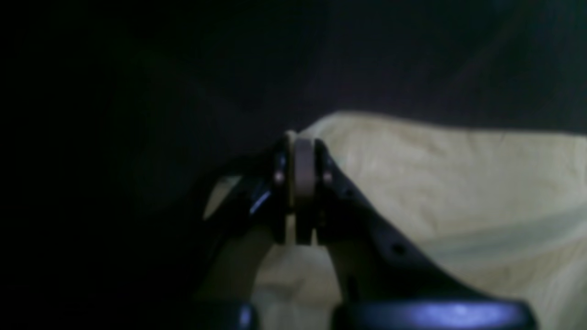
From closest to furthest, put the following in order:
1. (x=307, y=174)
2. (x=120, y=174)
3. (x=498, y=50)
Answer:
(x=307, y=174)
(x=120, y=174)
(x=498, y=50)

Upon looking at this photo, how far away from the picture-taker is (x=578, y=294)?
0.239 m

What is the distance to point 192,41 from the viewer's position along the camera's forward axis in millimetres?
162

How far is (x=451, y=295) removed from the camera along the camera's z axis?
51 millimetres

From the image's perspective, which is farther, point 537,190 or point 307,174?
point 537,190

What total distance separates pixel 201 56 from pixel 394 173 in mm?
162

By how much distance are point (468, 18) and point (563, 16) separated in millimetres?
124

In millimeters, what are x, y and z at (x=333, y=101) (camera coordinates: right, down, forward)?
(26, -49, 183)

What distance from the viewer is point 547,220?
9.07 inches

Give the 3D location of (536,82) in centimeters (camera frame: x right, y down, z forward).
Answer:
(22.4, -8.0, 23.1)

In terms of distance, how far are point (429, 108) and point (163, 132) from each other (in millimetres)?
198

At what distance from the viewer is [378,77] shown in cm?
19.2

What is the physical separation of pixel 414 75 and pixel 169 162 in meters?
0.193

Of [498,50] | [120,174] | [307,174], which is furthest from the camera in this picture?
[498,50]

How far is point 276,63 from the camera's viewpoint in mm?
174

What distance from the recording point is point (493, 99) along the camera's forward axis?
0.218m

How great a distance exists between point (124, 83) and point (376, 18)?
0.185m

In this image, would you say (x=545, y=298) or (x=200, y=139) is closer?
(x=200, y=139)

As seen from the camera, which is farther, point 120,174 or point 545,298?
point 545,298

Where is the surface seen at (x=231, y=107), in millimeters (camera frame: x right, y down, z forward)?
(-44, -40, 166)

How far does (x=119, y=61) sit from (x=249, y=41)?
8.2 cm

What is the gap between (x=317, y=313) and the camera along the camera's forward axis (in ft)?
0.574

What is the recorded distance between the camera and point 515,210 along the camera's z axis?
0.222 metres
